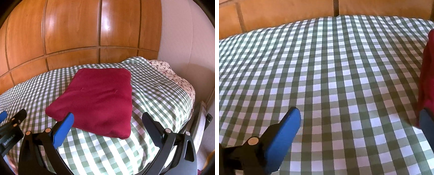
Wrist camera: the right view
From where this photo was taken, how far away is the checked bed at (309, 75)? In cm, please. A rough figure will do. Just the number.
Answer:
31
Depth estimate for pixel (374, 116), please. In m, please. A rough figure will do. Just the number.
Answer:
0.22
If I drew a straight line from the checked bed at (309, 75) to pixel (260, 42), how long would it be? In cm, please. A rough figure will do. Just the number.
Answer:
25
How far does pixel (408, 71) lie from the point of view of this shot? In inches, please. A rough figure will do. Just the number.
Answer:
11
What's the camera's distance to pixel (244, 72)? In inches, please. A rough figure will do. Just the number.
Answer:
14
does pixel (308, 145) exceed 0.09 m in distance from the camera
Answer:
Yep.
